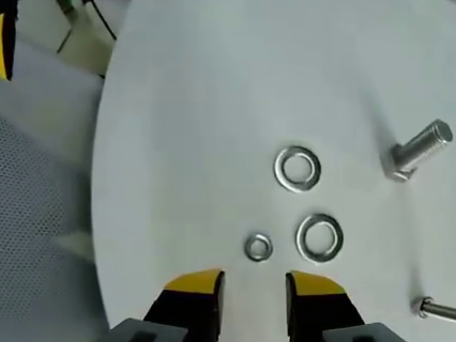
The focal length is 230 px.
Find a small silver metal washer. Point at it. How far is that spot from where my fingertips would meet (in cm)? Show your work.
Where the fingertips would meet: pixel (251, 278), depth ~ 12.5 cm
Small silver metal washer: pixel (258, 247), depth ~ 14.9 cm
Ahead = object depth - fingertip depth = 14.9 - 12.5 = 2.4 cm
Right of the fingertips ~ 0.5 cm
Down from the fingertips ~ -1.2 cm
Total distance = sqrt(ahead**2 + right**2 + down**2) = sqrt(2.4**2 + 0.5**2 + (-1.2)**2) = 2.7 cm
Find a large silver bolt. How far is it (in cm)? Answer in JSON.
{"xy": [419, 150], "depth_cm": 12.3}
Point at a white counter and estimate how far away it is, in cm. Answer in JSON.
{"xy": [214, 73], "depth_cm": 19.8}
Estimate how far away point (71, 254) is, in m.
0.148
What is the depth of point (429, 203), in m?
0.150
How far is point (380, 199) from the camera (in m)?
0.154
